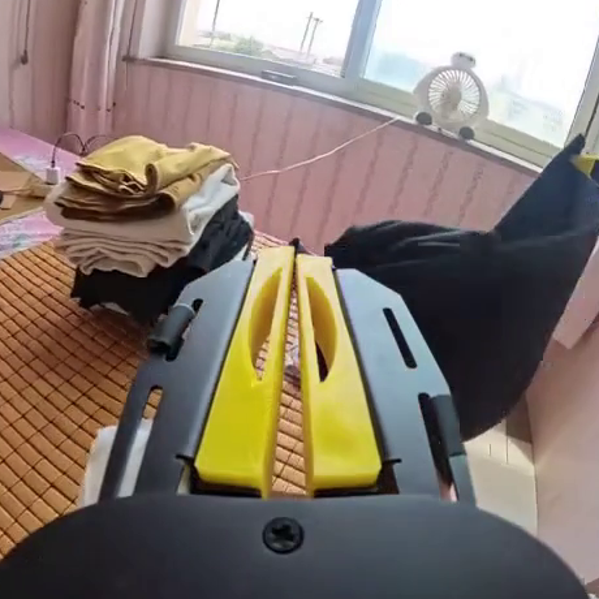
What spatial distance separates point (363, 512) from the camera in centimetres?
5.5

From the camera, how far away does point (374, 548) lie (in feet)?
0.165

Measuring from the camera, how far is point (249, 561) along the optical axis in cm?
4.8

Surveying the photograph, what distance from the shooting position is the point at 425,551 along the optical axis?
4.9 cm

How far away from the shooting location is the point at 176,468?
6.4 cm

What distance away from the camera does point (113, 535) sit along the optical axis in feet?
0.159

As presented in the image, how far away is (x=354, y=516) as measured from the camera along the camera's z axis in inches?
2.14

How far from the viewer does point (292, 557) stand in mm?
49

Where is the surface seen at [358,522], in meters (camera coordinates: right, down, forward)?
(0.009, 0.036, 0.053)

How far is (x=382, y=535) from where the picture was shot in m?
0.052
